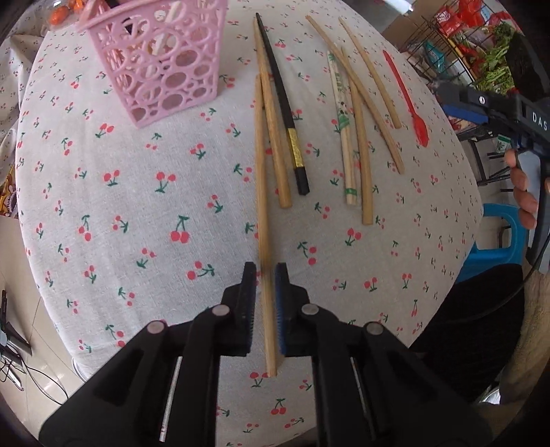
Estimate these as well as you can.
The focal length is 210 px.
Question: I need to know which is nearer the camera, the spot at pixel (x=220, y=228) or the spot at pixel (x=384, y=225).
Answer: spot at pixel (x=220, y=228)

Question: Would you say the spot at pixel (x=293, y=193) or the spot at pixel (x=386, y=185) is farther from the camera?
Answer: spot at pixel (x=386, y=185)

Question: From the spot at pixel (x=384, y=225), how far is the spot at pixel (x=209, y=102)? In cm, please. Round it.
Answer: 18

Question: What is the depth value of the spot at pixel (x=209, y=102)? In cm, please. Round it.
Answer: 15

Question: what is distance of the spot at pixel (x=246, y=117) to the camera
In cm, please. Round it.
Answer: 15

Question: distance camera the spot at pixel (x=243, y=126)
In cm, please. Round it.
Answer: 15

